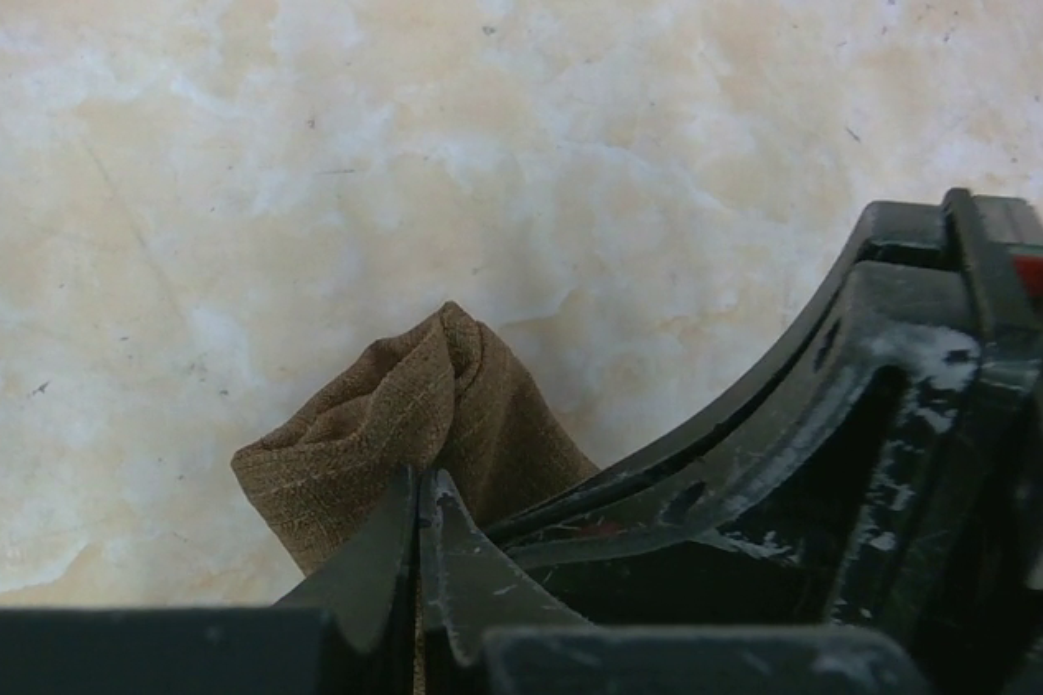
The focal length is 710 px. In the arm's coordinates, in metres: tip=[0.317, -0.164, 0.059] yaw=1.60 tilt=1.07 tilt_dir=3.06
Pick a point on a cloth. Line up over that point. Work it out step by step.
Cloth: at (437, 404)
Spot straight below the gripper: (388, 497)
Error right in the image ≈ 0.005 m
Error up in the image ≈ 0.018 m
Image right, in the arm's axes = (cos(yaw), sin(yaw)) = (cos(1.60), sin(1.60)) = (-0.029, 1.000)
Image up, in the arm's axes = (-sin(yaw), cos(yaw)) = (-1.000, -0.029)
Move = error right * image right + error up * image up = 0.005 * (-0.029, 1.000) + 0.018 * (-1.000, -0.029) = (-0.018, 0.004) m
New position = tip + move = (0.317, -0.164) + (-0.018, 0.004) = (0.299, -0.160) m
Length of the move = sqrt((-0.018)^2 + 0.004^2) = 0.018 m
Lined up before moving (within 0.02 m)? 0.018 < 0.02, so yes
